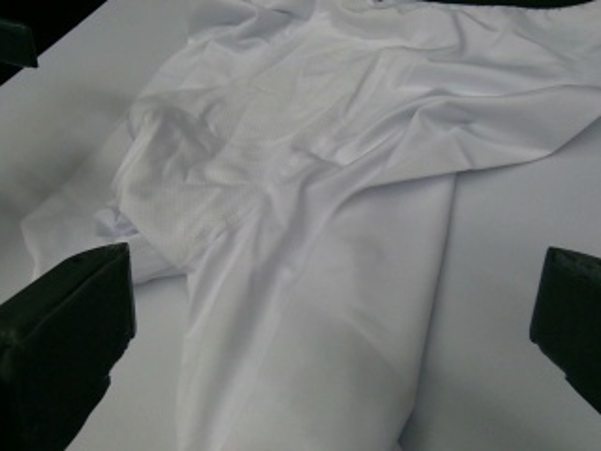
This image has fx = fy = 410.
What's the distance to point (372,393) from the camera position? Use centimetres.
about 16.3cm
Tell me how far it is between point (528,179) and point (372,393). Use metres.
about 0.126m
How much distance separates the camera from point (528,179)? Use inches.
about 7.8in
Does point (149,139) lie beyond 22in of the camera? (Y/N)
N
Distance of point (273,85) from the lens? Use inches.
about 11.9in
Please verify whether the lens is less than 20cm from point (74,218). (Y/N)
N
